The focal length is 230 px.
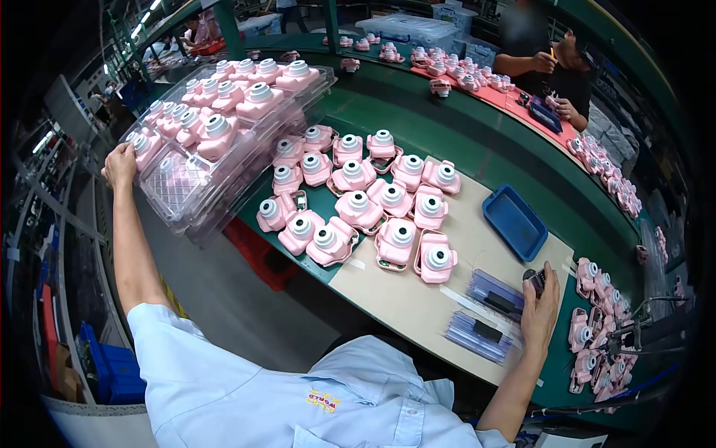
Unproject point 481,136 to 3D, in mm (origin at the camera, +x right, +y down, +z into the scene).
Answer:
(351, -263, 518)

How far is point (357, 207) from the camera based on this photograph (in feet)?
1.263

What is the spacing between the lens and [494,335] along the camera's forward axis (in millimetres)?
299

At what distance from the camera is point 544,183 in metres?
0.463

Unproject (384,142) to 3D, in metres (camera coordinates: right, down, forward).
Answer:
(0.067, -0.193, 0.458)

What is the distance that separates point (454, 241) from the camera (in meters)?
0.401

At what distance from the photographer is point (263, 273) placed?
3.196 feet

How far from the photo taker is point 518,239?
377 mm

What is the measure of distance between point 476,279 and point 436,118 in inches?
17.17

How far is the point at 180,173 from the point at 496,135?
75.7 centimetres

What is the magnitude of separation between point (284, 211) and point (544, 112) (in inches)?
40.32

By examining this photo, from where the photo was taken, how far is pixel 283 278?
3.452 ft

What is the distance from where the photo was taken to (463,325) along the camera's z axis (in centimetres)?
32.1

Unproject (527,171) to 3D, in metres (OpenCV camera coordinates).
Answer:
(0.473, -0.168, 0.475)

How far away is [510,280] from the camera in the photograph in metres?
0.356
